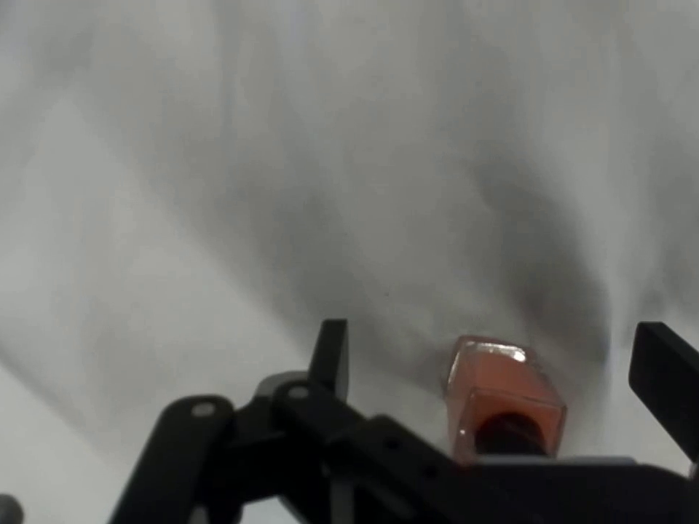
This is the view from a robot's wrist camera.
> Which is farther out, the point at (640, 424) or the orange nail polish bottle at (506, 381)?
The point at (640, 424).
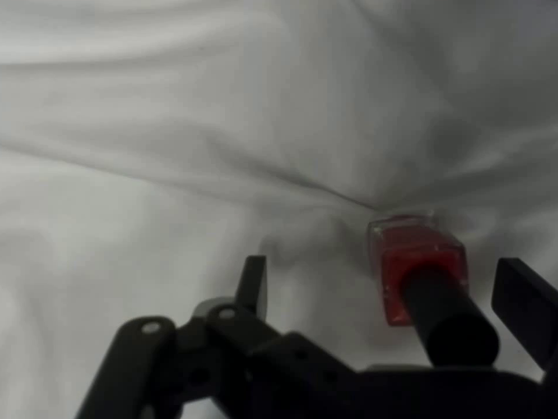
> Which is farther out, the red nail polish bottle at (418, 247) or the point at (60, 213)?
The point at (60, 213).
